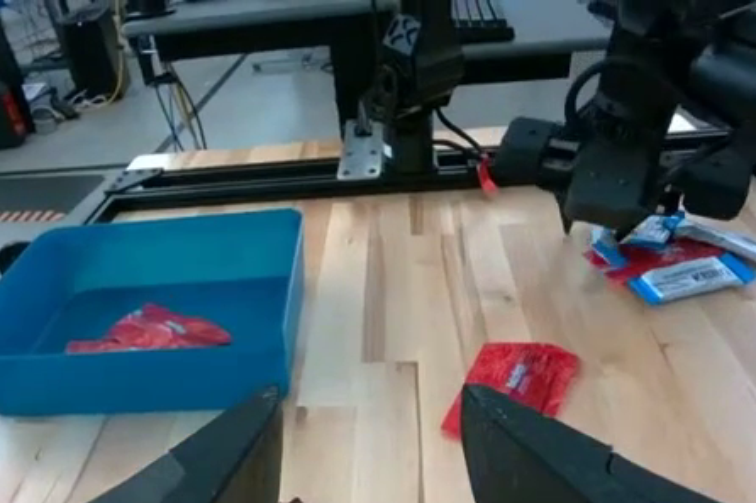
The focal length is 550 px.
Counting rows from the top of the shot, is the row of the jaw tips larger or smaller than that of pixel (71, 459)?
The row number is smaller for the jaw tips.

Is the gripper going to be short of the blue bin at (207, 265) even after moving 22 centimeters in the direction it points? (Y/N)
Y

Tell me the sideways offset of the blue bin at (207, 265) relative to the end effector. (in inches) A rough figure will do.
Something like 5 inches left.

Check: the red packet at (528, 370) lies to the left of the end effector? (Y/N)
N

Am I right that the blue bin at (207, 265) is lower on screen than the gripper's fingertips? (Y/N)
N.

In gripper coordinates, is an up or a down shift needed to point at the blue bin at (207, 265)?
To aim directly at the blue bin at (207, 265), the end effector must shift, in its own frame, down.

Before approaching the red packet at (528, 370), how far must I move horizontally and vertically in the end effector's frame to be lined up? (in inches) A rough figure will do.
It's 5 inches right and 5 inches down in the gripper's frame.

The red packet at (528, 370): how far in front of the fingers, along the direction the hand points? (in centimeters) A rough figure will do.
26 centimeters ahead.

